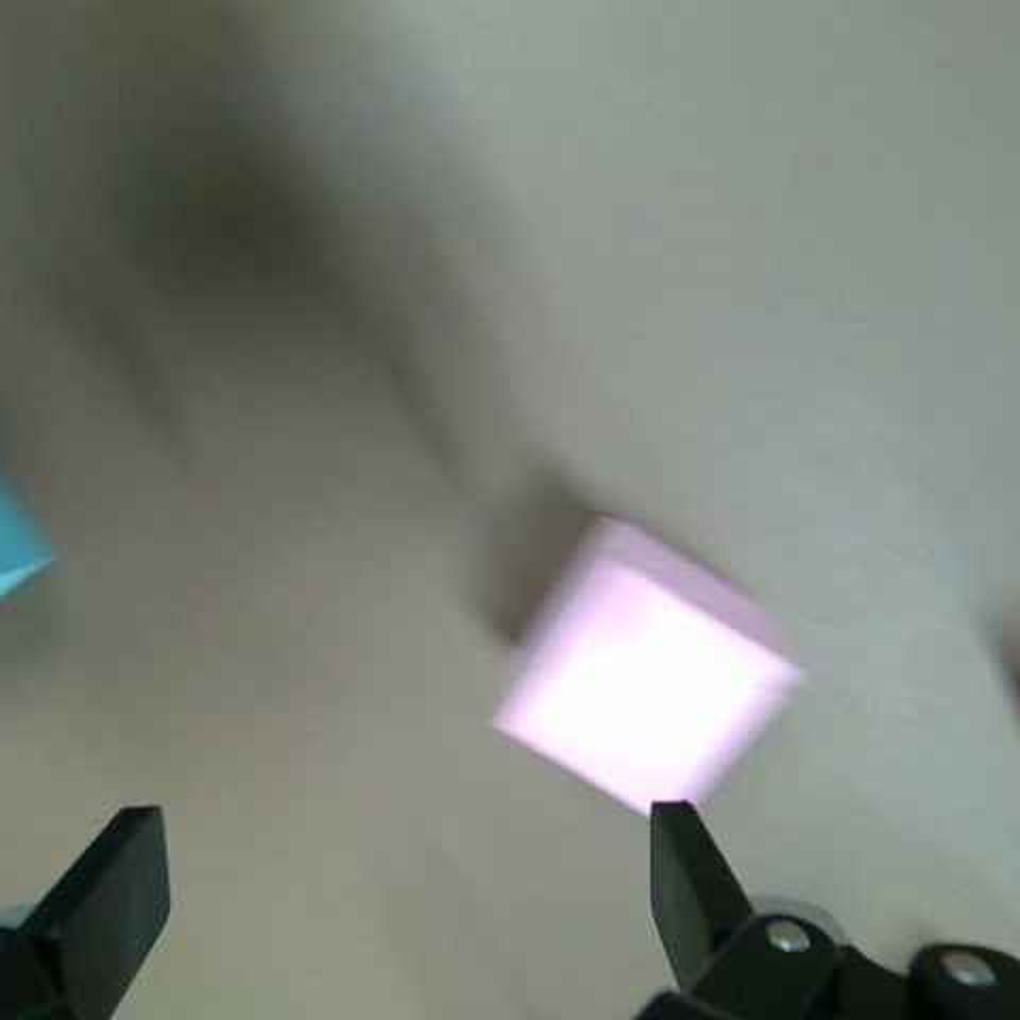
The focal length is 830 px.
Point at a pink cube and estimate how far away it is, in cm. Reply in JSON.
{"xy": [647, 670], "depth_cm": 23.1}
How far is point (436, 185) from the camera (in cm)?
27.6
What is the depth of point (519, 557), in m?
0.297
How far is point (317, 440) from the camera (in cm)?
30.0
